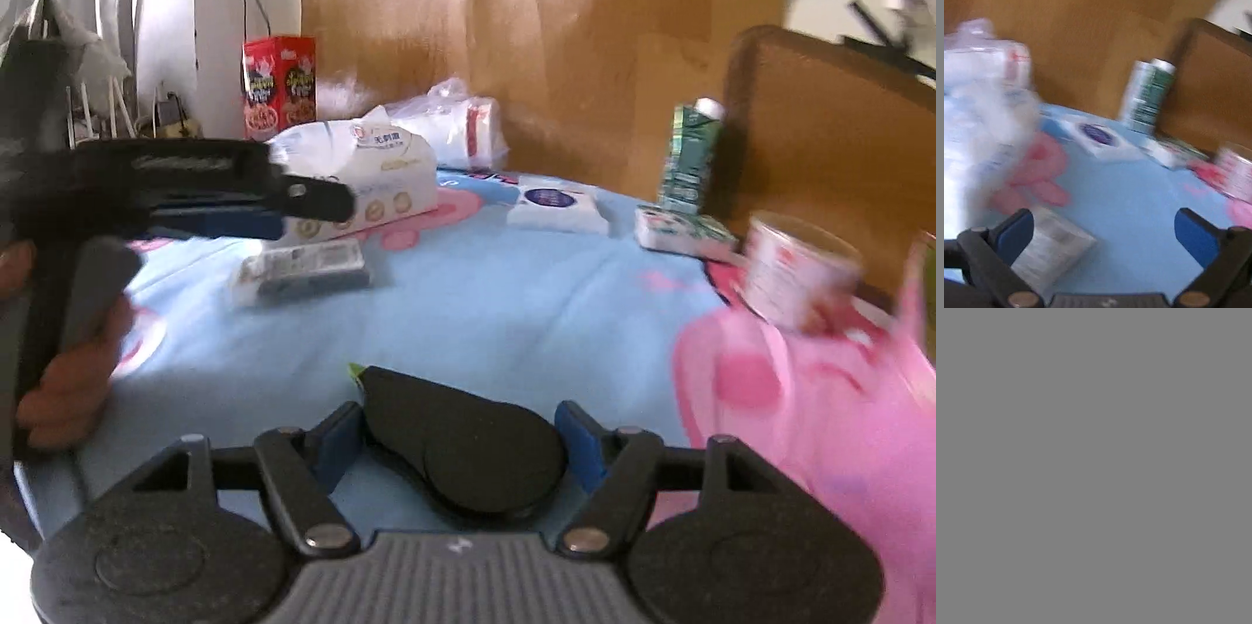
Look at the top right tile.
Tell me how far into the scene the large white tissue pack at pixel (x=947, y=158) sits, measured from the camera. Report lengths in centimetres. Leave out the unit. 13.3
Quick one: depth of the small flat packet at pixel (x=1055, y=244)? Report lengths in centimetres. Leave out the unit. 17.8
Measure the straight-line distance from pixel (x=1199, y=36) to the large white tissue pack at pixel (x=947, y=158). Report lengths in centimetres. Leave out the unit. 48.9
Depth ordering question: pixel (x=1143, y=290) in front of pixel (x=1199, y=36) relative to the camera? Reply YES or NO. YES
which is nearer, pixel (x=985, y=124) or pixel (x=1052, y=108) pixel (x=985, y=124)
